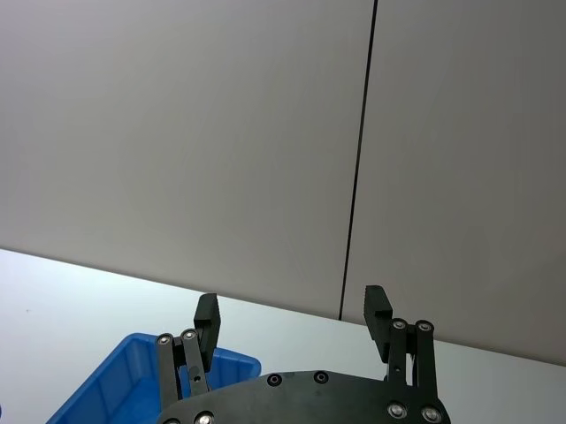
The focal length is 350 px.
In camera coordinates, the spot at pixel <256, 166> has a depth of 524 millimetres.
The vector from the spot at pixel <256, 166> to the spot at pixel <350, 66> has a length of 191 millimetres.
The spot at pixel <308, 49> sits 442 millimetres from the camera.
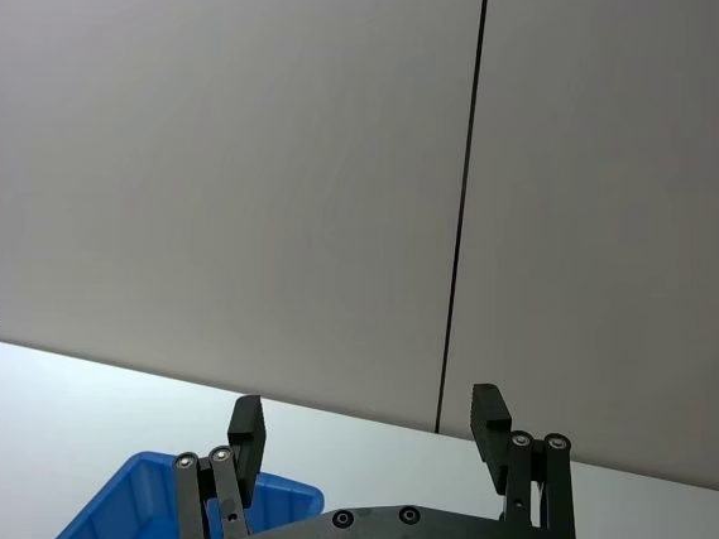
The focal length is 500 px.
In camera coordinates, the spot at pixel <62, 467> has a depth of 508 millimetres.
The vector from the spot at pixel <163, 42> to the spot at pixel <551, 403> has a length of 548 millimetres.
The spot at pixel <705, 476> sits 494 millimetres from the camera.
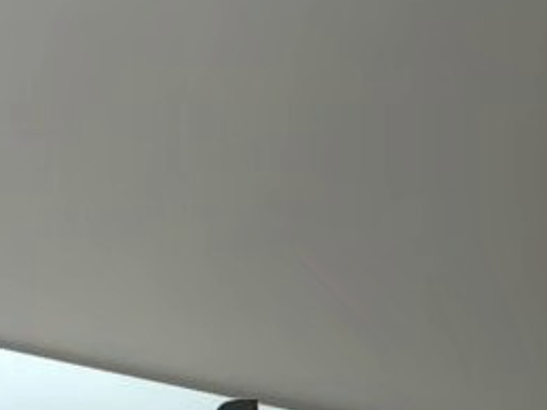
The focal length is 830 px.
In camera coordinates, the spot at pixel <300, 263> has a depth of 587 millimetres.
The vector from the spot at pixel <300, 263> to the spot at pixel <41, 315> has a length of 251 millimetres.
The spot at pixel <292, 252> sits 588 millimetres from the camera.
